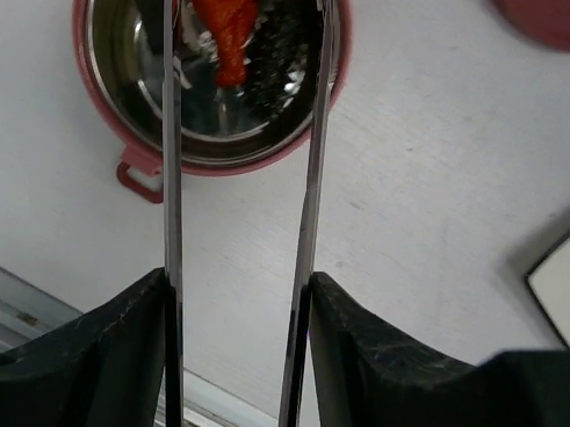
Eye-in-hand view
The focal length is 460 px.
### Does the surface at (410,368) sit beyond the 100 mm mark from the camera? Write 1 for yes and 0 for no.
0

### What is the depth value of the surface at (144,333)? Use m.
0.110 m

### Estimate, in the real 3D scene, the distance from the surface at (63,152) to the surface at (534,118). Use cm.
32.1 cm

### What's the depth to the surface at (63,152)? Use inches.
11.9 in

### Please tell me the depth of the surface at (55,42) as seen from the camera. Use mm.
287 mm

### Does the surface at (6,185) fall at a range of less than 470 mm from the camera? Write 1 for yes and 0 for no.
1

